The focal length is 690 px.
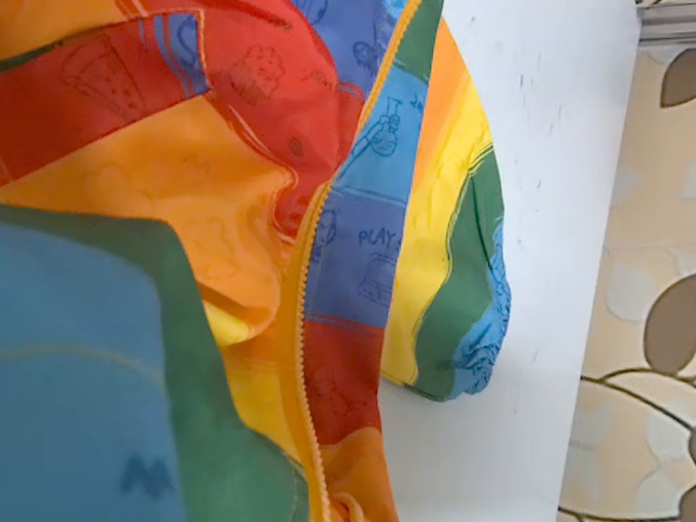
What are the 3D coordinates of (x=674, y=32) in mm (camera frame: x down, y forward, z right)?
(-251, 835, 382)

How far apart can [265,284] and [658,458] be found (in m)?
0.670

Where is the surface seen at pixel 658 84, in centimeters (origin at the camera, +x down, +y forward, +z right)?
(-19.8, 85.4, 37.1)

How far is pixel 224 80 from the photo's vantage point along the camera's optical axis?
0.667ft

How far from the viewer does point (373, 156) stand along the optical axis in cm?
29.9

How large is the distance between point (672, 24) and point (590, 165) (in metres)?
0.261

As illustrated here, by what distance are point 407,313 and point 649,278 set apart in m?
0.522

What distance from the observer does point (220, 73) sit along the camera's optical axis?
7.91 inches

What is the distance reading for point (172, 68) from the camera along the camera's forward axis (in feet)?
0.621

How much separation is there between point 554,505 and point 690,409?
18.4 centimetres

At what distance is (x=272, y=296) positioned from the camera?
0.764 feet

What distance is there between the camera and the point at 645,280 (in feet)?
2.657

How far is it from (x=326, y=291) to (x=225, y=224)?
0.307 feet

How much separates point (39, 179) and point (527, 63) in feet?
1.384

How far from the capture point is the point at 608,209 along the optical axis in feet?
2.522

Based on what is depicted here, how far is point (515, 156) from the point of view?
0.517 meters

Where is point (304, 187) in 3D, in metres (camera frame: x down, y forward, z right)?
(-0.023, 0.237, -0.016)

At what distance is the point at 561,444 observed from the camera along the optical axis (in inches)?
27.92
